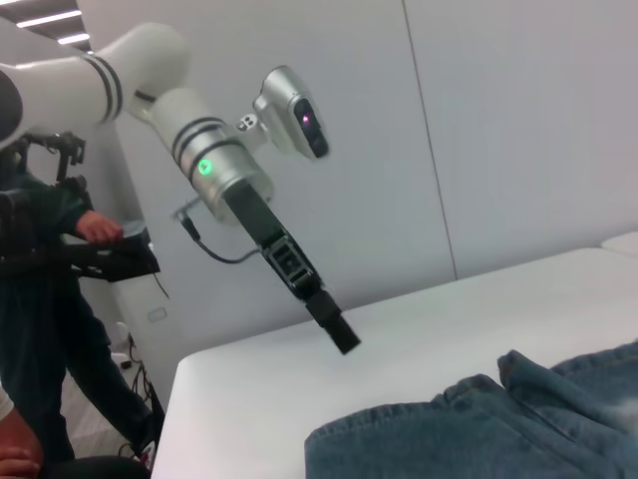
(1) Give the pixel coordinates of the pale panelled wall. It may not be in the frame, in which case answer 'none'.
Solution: 498,131
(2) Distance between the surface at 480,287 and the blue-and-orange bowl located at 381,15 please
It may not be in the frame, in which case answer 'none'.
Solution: none
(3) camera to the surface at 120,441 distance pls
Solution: 2.101 meters
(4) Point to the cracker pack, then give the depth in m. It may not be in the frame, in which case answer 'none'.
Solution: none
